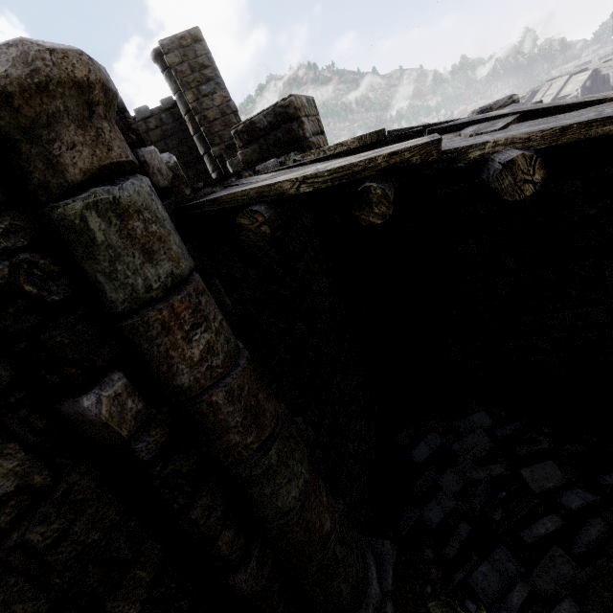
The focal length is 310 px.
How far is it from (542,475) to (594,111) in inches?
222

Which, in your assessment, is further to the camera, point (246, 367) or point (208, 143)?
point (208, 143)

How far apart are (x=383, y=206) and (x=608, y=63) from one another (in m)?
50.6

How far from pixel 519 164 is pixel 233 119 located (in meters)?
10.6

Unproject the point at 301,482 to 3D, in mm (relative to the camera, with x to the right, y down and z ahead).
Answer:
(-41, 1371, 2391)

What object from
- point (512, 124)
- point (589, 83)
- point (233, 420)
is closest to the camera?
point (233, 420)

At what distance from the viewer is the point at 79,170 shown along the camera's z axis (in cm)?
144

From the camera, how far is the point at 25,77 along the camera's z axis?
1240mm

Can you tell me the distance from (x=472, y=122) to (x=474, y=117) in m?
0.25

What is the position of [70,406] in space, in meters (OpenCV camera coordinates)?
(-1.16, 0.49, 1.50)

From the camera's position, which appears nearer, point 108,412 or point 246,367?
point 108,412

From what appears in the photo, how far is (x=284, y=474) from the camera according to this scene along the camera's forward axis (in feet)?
7.39

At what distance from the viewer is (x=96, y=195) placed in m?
1.46

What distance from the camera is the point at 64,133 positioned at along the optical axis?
139cm

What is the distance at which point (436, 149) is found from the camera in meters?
1.62

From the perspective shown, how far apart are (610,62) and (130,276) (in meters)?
51.8

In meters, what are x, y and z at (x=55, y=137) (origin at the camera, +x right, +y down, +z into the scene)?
(-1.13, -0.76, 1.38)

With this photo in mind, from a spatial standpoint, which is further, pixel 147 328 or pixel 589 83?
pixel 589 83

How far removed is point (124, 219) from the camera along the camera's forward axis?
1554 mm

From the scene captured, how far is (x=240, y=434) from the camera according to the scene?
202cm

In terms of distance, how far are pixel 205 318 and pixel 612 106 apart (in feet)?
9.16

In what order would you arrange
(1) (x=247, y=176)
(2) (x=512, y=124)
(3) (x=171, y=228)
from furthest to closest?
1. (1) (x=247, y=176)
2. (2) (x=512, y=124)
3. (3) (x=171, y=228)

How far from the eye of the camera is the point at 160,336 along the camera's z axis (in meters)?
1.70
